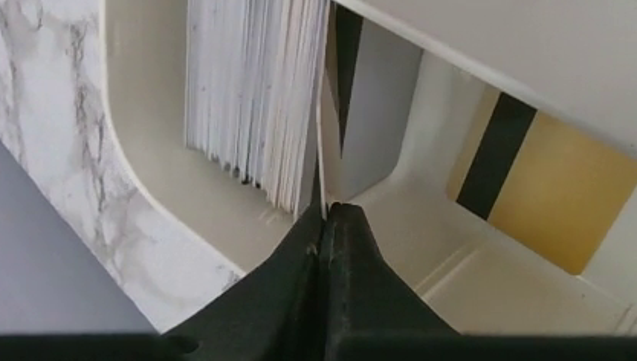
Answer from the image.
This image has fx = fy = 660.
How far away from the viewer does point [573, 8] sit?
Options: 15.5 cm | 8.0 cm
15.5 cm
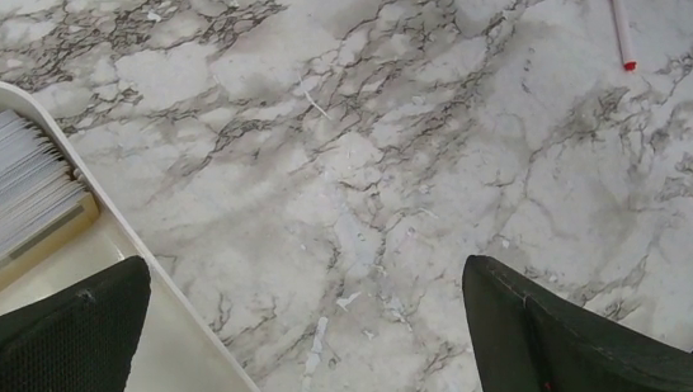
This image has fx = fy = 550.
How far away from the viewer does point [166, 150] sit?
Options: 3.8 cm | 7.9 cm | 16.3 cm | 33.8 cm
33.8 cm
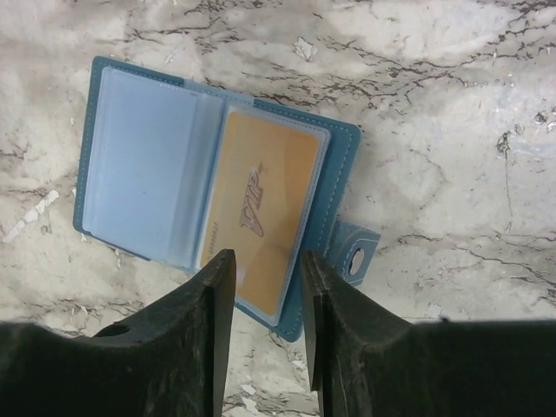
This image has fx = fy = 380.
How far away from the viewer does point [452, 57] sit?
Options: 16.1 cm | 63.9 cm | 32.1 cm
16.1 cm
